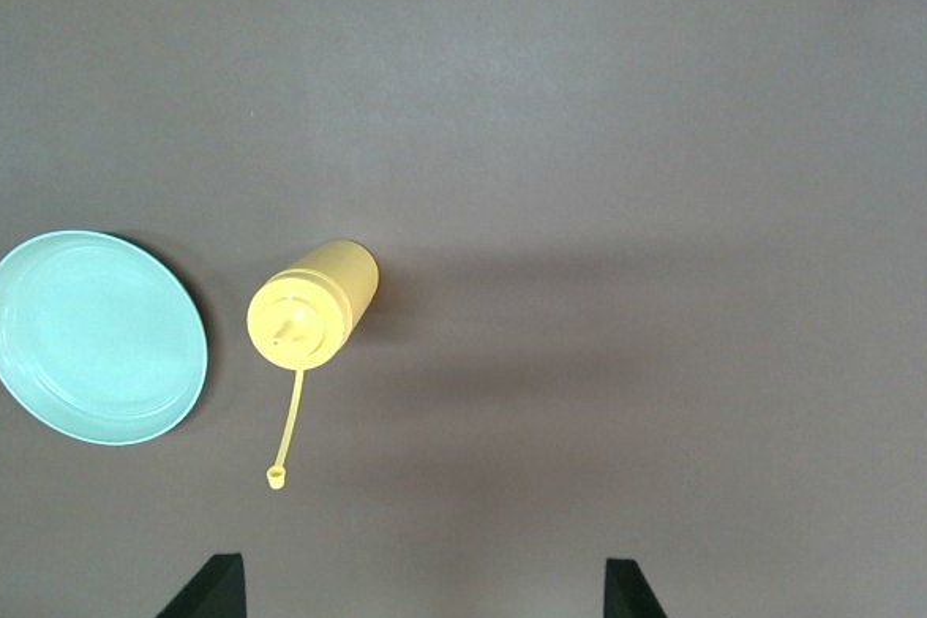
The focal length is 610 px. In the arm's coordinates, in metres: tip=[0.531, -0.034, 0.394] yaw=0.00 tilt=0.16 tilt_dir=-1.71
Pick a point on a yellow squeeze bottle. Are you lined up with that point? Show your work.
Yellow squeeze bottle: at (307, 310)
Where the gripper would land: (464, 293)
Gap right in the picture ≈ -0.093 m
Gap up in the picture ≈ 0.023 m, ignoring height (the point only appears below the landing spot because of the viewpoint)
Picture right, in the arm's axes = (cos(yaw), sin(yaw)) = (cos(0.00), sin(0.00)) = (1.000, 0.000)
Picture up, in the arm's axes = (-sin(yaw), cos(yaw)) = (0.000, 1.000)
Move = gap right × picture right + gap up × picture up = -0.093 × (1.000, 0.000) + 0.023 × (0.000, 1.000) = (-0.093, 0.023) m
Goal = tip + move = (0.531, -0.034) + (-0.093, 0.023) = (0.438, -0.011) m
Distance to move = √((-0.093)² + 0.023²) = 0.096 m
Lined up (within 0.02 m)? 0.096 ≥ 0.02, so no
